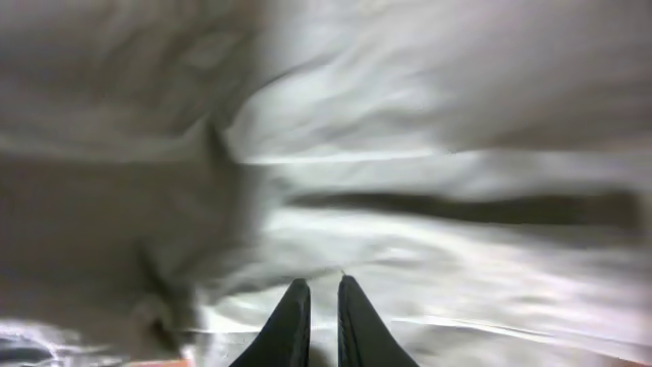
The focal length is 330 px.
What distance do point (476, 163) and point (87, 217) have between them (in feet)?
1.01

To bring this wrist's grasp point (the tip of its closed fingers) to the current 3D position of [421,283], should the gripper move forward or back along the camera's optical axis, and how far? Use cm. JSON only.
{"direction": "forward", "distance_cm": 9.9}

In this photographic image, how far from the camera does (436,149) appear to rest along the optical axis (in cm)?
18.5

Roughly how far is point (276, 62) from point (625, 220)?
0.21m

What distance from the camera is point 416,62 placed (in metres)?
0.19

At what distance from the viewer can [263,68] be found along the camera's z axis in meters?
0.23

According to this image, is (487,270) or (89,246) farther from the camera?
(89,246)

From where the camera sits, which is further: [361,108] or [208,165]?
[208,165]

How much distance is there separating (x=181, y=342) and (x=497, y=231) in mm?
259

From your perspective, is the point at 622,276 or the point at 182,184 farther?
the point at 182,184

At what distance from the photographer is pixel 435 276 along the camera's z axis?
19.0 centimetres

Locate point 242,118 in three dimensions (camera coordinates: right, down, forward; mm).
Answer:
(-59, -46, 242)

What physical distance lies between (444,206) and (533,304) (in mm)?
66

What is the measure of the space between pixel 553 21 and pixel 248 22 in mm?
186

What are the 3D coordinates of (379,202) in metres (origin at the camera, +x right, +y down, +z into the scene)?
(0.034, 0.012, 0.202)

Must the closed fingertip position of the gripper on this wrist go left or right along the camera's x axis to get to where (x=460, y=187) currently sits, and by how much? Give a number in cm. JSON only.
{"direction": "right", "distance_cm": 7.6}

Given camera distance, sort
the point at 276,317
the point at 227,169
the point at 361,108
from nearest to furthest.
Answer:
the point at 276,317 < the point at 361,108 < the point at 227,169

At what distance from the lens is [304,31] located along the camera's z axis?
0.22m

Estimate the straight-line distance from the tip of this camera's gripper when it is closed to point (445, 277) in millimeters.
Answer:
117

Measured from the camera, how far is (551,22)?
6.19 inches

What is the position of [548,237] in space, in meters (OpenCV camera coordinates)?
(0.113, 0.027, 0.164)

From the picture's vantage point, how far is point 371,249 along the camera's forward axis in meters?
0.21

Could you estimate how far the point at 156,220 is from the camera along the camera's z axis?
0.28 m

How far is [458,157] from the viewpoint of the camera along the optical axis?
0.590 ft

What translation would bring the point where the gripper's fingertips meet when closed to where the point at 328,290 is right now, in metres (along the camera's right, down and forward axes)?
(0.004, 0.037, 0.127)

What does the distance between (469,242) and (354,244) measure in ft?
0.22

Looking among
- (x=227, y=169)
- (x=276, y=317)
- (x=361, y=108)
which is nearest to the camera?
(x=276, y=317)
